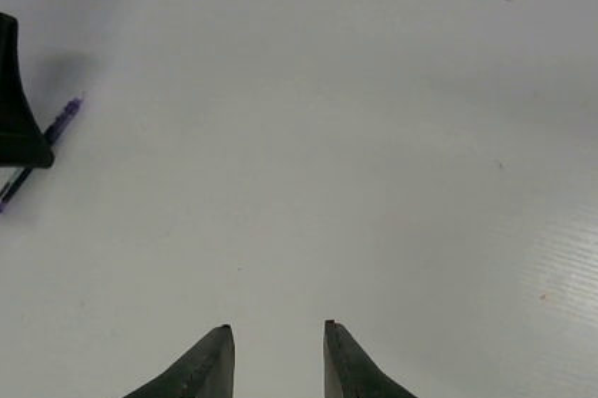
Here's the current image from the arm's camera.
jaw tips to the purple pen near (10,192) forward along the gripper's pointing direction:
25.4 centimetres.
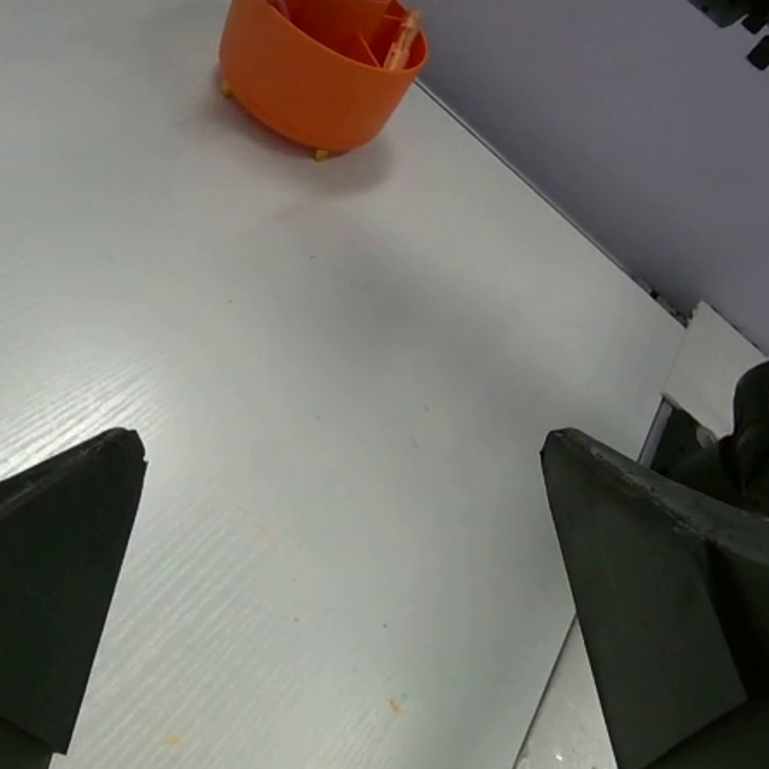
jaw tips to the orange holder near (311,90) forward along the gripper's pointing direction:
37.5 centimetres.
